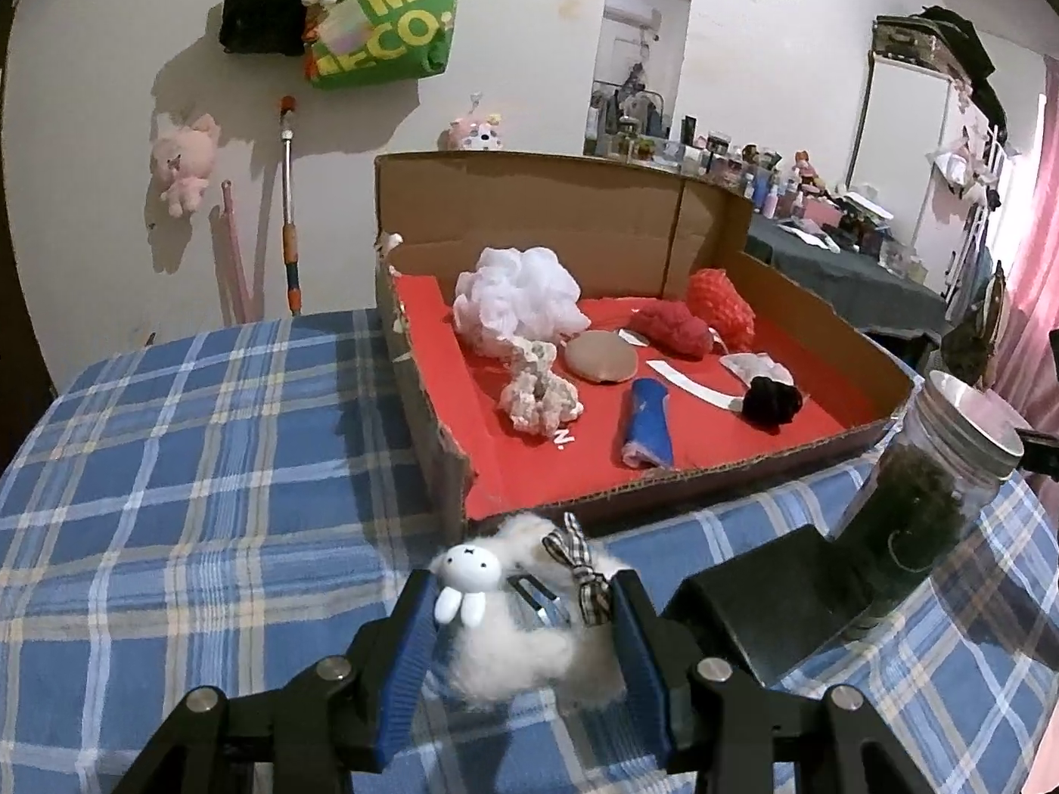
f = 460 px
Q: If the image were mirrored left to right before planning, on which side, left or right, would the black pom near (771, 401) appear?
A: left
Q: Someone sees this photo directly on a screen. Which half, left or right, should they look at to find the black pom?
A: right
